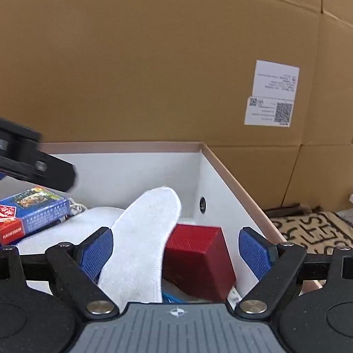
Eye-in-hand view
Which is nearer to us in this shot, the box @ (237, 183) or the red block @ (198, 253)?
The closer one is the red block.
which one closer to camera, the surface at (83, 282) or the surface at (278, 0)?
The surface at (83, 282) is in front.
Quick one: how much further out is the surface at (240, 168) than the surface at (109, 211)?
About 5.7cm.
